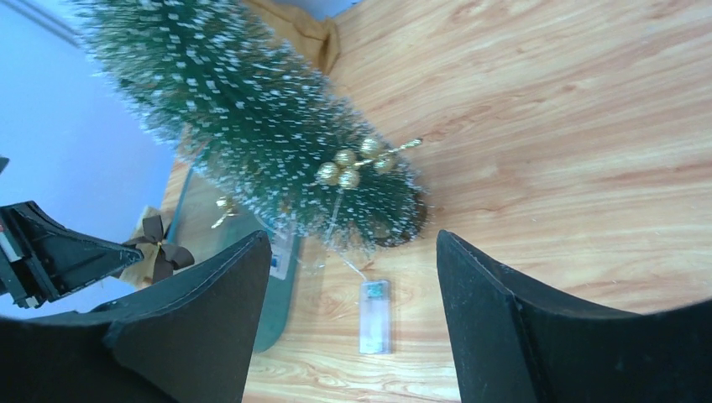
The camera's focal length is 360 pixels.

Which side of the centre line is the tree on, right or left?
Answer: left
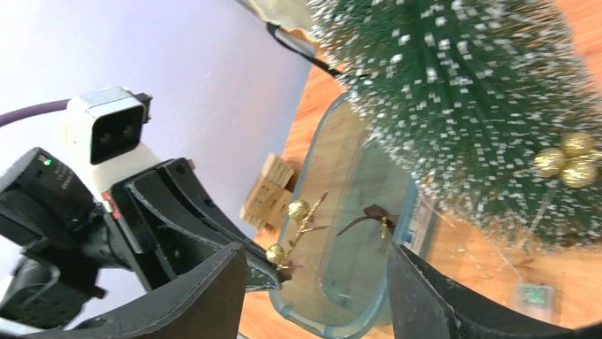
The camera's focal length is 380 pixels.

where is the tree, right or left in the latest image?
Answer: right
